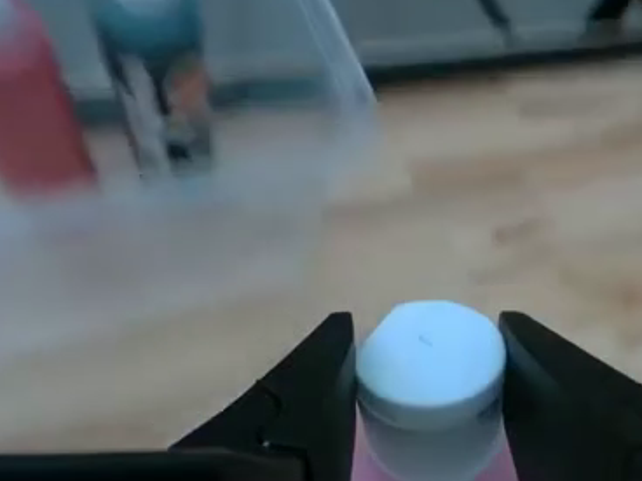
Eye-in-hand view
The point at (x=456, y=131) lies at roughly 0.437 metres from the camera.
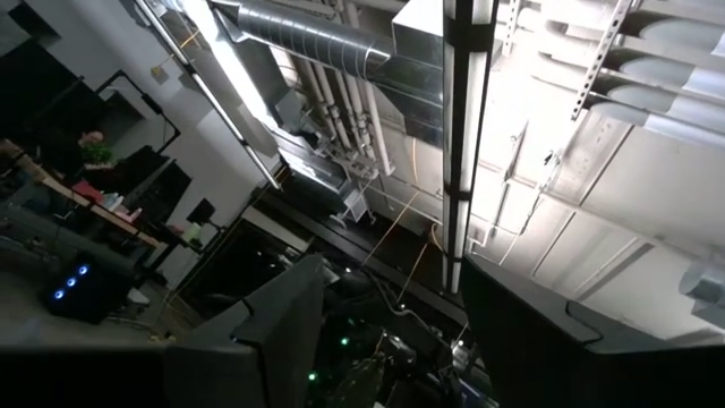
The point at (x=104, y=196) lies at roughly 3.298 metres from the camera.
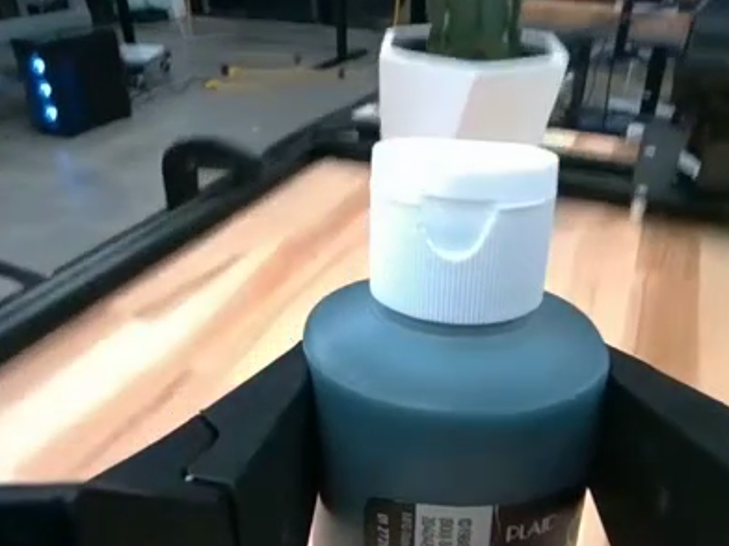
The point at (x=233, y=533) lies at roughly 0.062 metres from the camera.
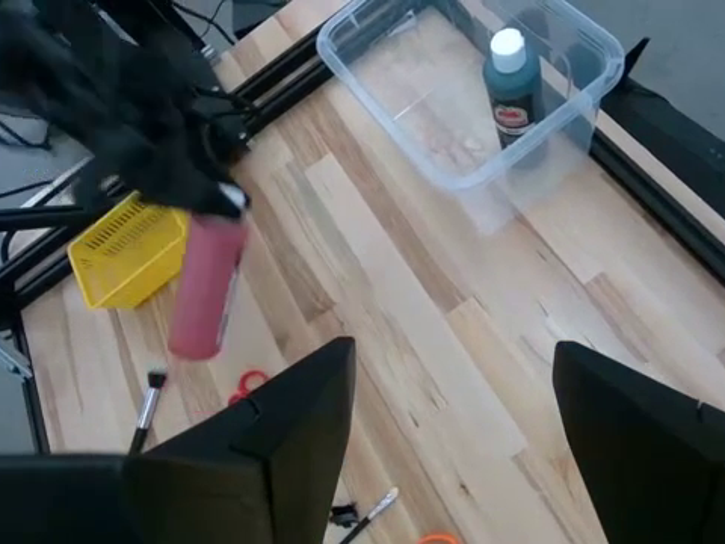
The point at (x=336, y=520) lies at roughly 0.476 metres from the camera.
